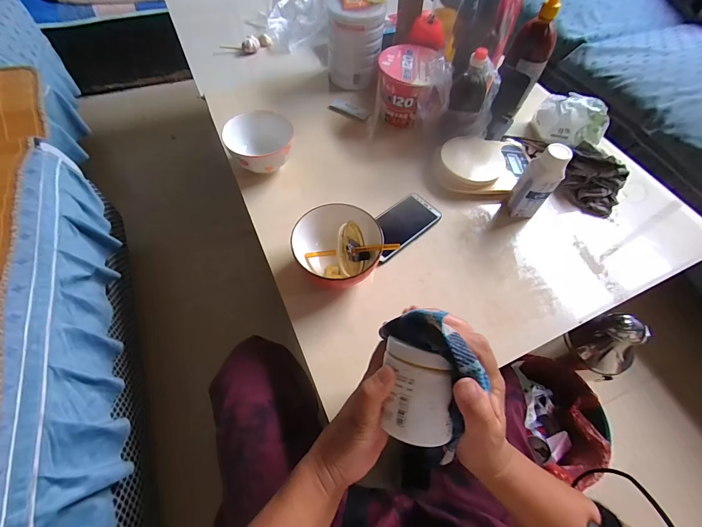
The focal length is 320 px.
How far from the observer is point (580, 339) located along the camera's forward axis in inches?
28.13

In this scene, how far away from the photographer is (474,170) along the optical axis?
0.682m

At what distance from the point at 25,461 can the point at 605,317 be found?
3.478ft

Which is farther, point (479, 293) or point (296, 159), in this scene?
point (296, 159)

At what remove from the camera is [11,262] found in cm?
60.7

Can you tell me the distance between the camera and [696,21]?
1306mm

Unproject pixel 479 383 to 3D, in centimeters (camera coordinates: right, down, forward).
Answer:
(10.2, 9.5, 25.6)

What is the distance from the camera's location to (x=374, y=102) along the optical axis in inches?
32.24

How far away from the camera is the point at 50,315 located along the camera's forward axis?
0.598 metres

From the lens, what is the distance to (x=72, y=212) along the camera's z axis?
29.65 inches

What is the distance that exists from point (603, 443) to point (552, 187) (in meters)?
0.553

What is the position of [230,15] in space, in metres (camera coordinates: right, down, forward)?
(-0.373, -0.768, 1.002)

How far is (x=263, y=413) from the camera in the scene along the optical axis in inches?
18.24

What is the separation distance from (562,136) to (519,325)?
44.8cm

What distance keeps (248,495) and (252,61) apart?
960 mm

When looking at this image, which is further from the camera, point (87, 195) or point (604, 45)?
point (604, 45)

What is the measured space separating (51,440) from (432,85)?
87.1 centimetres

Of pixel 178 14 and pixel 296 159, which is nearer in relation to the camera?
pixel 296 159

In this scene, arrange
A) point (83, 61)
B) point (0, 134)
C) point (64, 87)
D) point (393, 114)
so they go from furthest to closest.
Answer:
point (83, 61), point (64, 87), point (0, 134), point (393, 114)

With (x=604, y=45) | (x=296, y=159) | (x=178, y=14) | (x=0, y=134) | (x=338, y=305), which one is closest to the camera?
(x=338, y=305)

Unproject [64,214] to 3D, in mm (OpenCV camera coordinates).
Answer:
(-640, -108, 723)

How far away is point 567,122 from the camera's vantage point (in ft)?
2.226

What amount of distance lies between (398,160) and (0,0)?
1.567 meters
